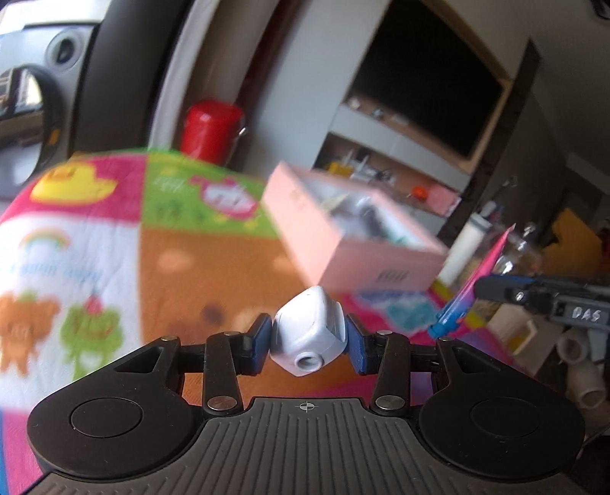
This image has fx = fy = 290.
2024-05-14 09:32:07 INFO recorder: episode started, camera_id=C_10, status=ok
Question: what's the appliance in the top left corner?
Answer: a front-loading washing machine

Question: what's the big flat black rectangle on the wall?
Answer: It looks like a TV screen.

Question: What's the distance to the spot at (307, 335) from the camera position?
Answer: ~120 millimetres

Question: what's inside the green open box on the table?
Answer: The open box is pink, not green, and it holds a few blurry items I can't make out.

Question: Seen from the camera, which is farther off, pixel (350, 32) or pixel (341, 153)?
Answer: pixel (341, 153)

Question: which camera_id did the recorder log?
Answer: The logged camera_id is C_10.

